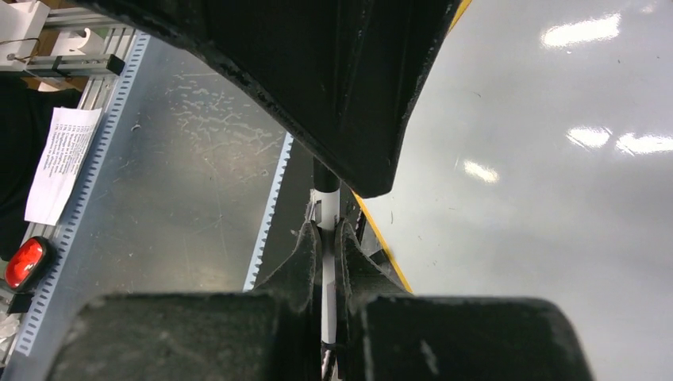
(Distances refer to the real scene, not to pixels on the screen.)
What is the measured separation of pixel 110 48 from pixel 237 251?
0.511m

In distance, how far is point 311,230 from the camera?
127 mm

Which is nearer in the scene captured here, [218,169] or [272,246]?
[272,246]

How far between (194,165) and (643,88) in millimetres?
495

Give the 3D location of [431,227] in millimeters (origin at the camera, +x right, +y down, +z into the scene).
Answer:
(86, 32, 307)

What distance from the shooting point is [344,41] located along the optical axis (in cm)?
8.5

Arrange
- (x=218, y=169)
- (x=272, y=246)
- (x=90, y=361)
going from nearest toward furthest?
(x=90, y=361)
(x=272, y=246)
(x=218, y=169)

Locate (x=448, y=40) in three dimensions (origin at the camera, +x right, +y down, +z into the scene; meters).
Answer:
(0.087, -0.116, 0.261)

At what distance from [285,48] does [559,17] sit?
202 mm

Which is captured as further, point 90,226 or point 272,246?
point 90,226

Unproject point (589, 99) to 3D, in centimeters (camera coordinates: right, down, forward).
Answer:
(14.6, -5.3, 19.5)

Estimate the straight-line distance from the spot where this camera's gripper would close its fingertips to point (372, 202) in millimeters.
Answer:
221

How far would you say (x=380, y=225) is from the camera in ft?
1.188

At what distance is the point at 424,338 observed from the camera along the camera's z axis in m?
0.032

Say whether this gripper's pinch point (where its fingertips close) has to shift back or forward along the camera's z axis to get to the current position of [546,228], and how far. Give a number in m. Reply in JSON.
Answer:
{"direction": "forward", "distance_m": 0.076}

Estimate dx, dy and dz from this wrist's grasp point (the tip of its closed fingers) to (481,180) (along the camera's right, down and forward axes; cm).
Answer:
(11.3, -2.5, 11.0)

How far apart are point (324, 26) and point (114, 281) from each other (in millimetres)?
558

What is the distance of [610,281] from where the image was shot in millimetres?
200

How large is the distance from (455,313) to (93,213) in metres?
0.661

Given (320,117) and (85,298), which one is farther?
(85,298)

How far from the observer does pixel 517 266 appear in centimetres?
24.6

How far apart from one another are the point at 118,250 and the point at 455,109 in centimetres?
51.2

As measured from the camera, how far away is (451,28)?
257mm

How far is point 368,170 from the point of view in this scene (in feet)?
0.368

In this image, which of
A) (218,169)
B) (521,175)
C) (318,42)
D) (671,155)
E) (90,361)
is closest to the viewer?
(90,361)

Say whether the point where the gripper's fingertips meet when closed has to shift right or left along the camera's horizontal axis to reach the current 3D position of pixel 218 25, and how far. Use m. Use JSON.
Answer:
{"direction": "left", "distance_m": 0.020}

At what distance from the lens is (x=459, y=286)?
290mm
